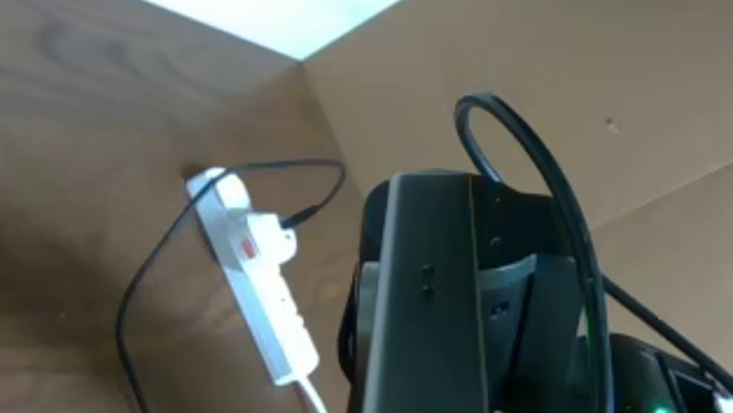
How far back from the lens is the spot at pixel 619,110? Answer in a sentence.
It's roughly 955 millimetres from the lens.
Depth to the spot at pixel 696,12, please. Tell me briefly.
About 916 millimetres.
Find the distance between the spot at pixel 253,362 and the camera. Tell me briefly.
Roughly 678 millimetres.
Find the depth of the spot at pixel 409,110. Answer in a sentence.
The depth is 1082 millimetres.
